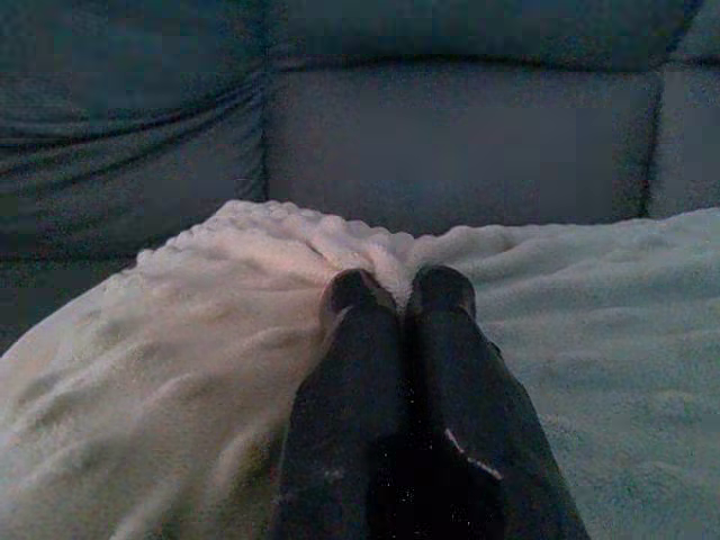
* **which farther the surface at [178, 37] vs the surface at [657, 469]:** the surface at [178, 37]
* **the surface at [700, 437] depth from viewpoint:** 0.081 m
* **distance between the surface at [700, 437] and the surface at [640, 37]:** 0.655 m
* **the surface at [327, 235] z distance from camera:** 0.130 m
* **more distant: the surface at [640, 37] or the surface at [60, 410]:** the surface at [640, 37]
* **distance from camera to the surface at [225, 462]:** 0.073 m
